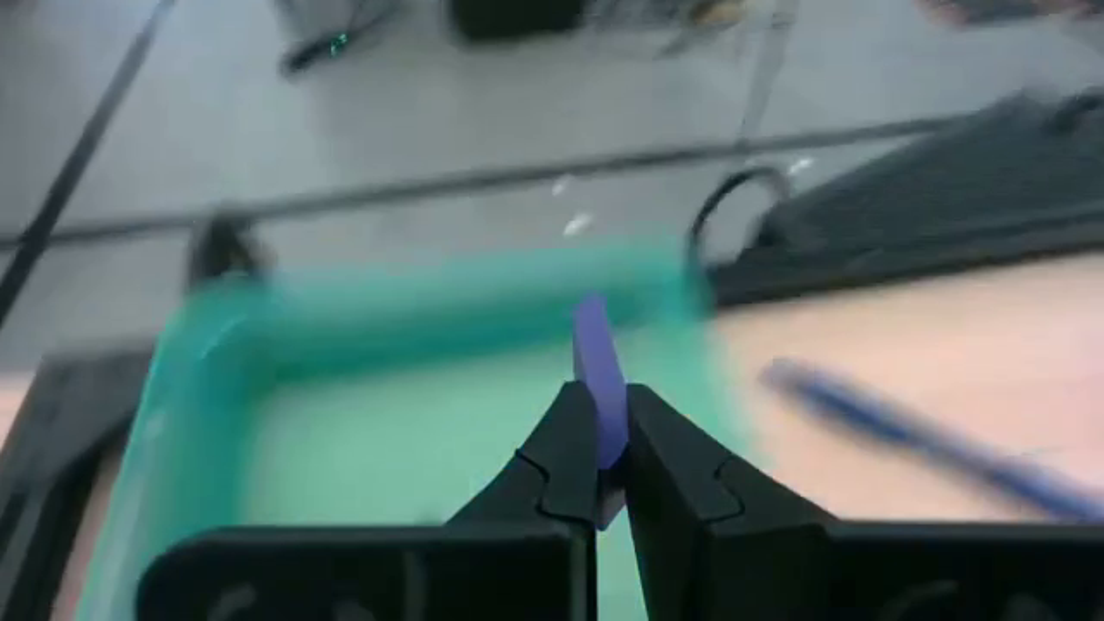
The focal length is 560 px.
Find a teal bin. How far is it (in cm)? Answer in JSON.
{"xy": [351, 390], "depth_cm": 25.0}
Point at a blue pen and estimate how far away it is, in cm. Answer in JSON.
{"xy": [837, 402], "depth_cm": 24.4}
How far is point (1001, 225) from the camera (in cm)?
30.2
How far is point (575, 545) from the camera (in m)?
0.04
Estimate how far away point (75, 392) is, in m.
0.23
